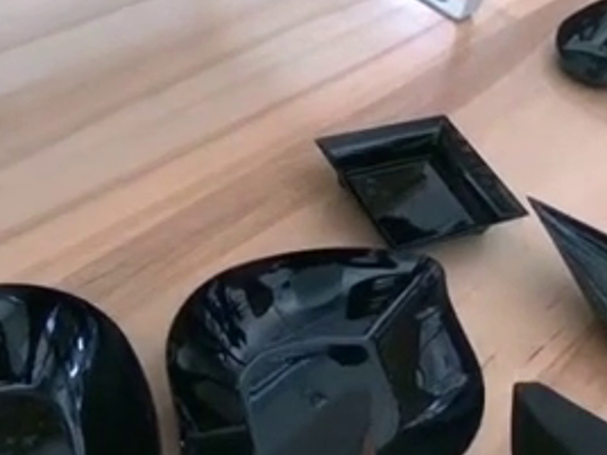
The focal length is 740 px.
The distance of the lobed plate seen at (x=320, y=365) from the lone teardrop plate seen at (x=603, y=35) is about 27.0 cm.
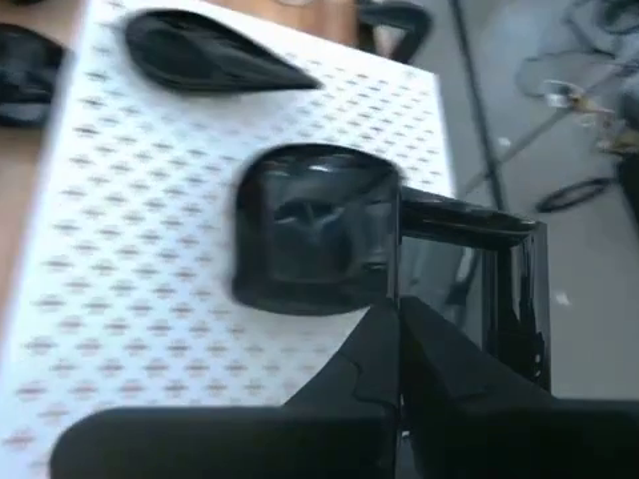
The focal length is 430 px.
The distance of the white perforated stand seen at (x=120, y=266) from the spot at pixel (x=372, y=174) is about 12.1 cm.
